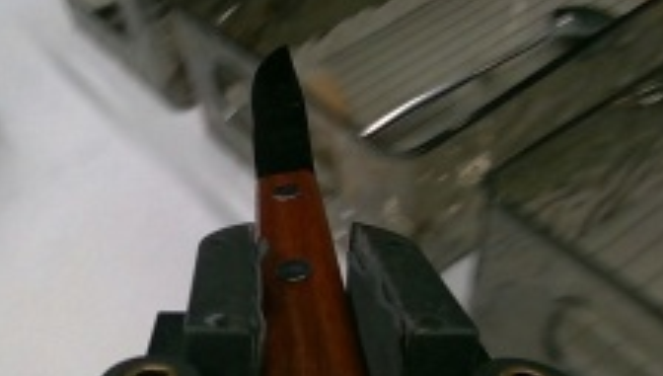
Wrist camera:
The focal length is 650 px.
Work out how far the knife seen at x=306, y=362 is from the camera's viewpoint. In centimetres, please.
8.7 centimetres
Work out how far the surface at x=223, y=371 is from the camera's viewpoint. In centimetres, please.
7.1 centimetres
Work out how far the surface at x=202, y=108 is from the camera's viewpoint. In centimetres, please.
32.0 centimetres
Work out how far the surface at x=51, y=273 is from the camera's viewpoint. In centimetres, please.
27.8 centimetres
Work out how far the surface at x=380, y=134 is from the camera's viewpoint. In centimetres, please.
32.4 centimetres
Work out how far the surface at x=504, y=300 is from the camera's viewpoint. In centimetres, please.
20.8 centimetres
